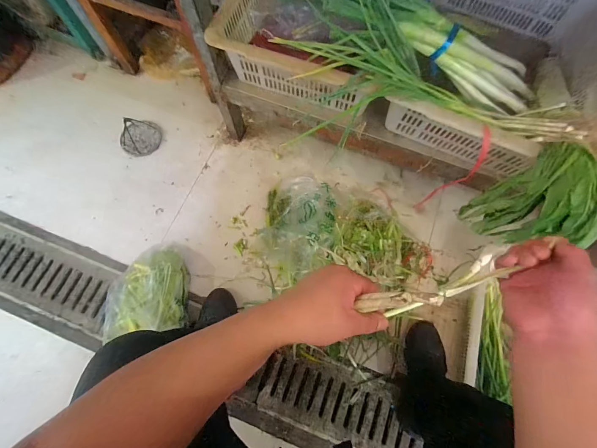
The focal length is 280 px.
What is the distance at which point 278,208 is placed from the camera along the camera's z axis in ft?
2.976

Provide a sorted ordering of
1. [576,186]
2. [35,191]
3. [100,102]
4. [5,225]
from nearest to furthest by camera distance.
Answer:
[576,186] → [5,225] → [35,191] → [100,102]

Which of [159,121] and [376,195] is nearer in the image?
[376,195]

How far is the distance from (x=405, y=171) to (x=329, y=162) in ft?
0.843

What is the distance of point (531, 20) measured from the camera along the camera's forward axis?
0.774 m

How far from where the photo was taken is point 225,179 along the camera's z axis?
0.971 metres

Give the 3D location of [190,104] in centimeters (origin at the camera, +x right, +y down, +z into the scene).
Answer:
(-41.3, -45.9, 109.0)

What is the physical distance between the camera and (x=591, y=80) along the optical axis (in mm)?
617

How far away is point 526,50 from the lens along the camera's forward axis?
0.815 m

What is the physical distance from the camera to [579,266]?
29.1 centimetres

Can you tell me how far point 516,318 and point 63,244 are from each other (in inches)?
45.30

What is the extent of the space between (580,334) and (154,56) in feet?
4.476

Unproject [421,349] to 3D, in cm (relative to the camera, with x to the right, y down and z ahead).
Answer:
(34.5, 35.3, 79.7)

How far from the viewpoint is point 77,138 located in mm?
1156

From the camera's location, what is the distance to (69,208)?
1.018 metres

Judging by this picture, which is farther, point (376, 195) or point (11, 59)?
point (11, 59)

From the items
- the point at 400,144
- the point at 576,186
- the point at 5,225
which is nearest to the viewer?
the point at 576,186

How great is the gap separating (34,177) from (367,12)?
1.269 metres

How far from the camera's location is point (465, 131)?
0.561 m

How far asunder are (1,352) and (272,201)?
34.46 inches

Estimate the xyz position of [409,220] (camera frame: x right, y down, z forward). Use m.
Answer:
(0.379, -0.012, 0.974)

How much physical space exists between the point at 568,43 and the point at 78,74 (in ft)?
5.306

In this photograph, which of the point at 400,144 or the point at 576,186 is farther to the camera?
the point at 400,144
